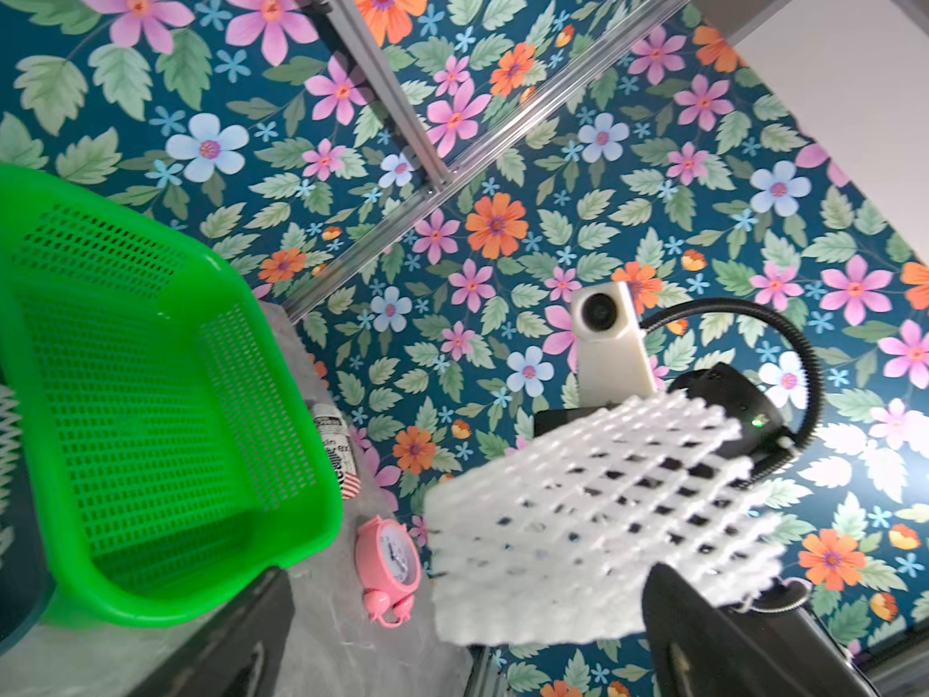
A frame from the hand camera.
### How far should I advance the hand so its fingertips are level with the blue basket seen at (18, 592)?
About 86 mm.

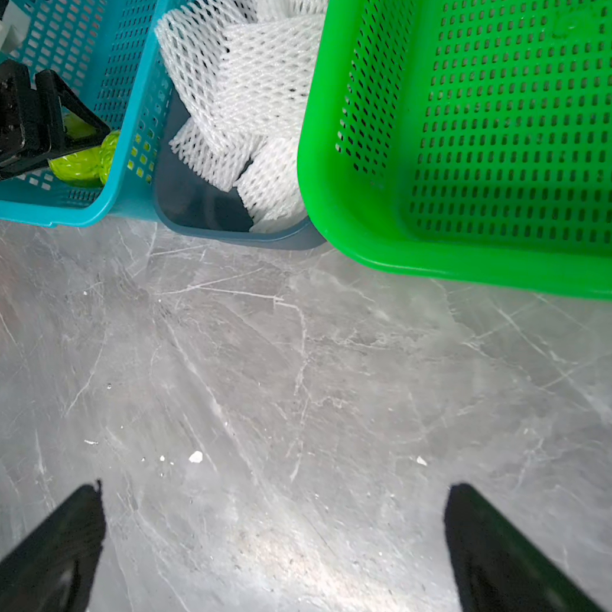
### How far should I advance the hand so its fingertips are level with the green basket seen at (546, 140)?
About 206 mm.

